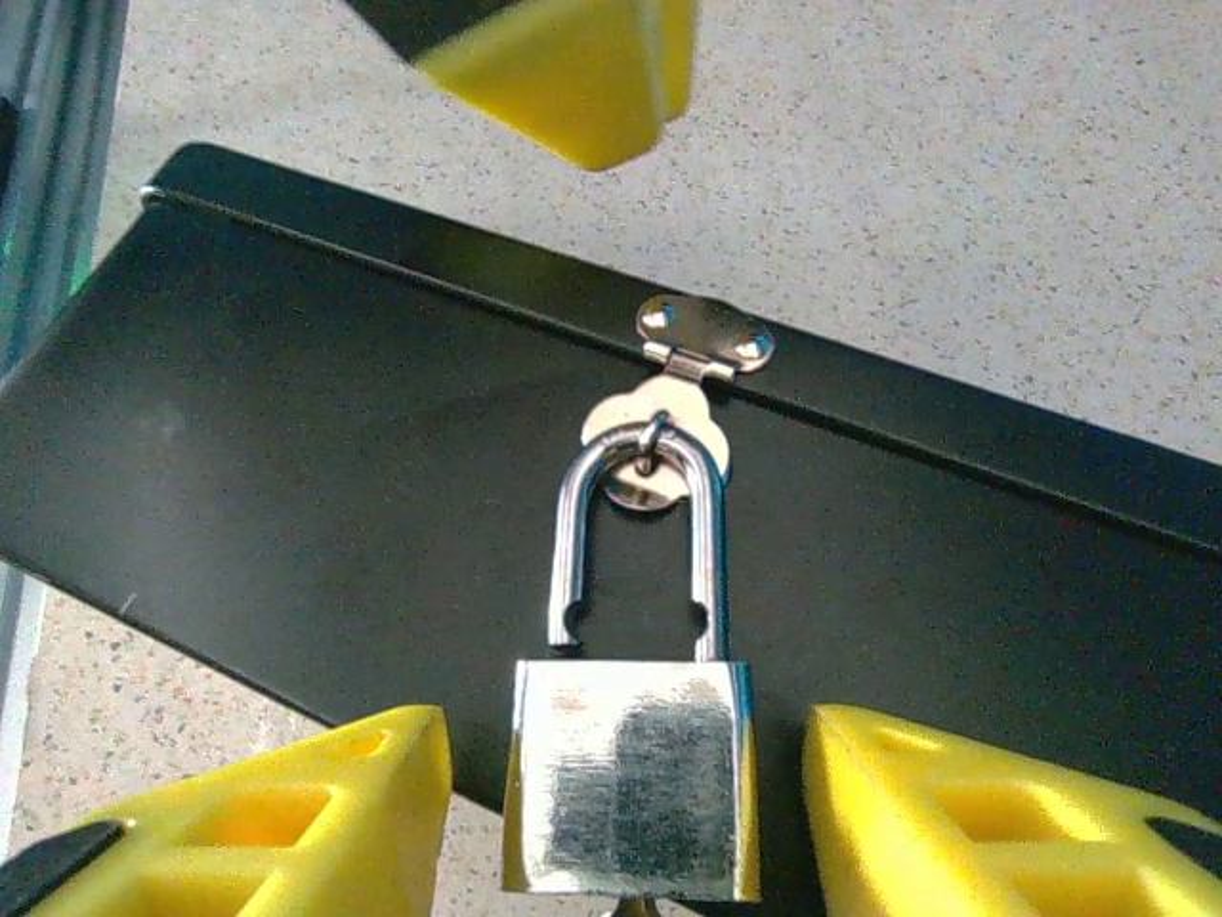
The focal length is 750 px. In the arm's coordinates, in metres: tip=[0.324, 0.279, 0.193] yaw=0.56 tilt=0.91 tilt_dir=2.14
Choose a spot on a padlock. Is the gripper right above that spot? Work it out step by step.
Padlock: at (631, 788)
Spot straight below the gripper: (624, 743)
Error right in the image ≈ 0.001 m
Error up in the image ≈ -0.006 m
Image right, in the arm's axes = (cos(yaw), sin(yaw)) = (cos(0.56), sin(0.56)) = (0.847, 0.531)
Image up, in the arm's axes = (-sin(yaw), cos(yaw)) = (-0.531, 0.847)
Move = error right * image right + error up * image up = 0.001 * (0.847, 0.531) + (-0.006) * (-0.531, 0.847) = (0.004, -0.005) m
New position = tip + move = (0.324, 0.279) + (0.004, -0.005) = (0.328, 0.274) m
Distance to move = sqrt(0.004^2 + (-0.005)^2) = 0.006 m
Lined up (within 0.02 m)? 0.006 < 0.02, so yes
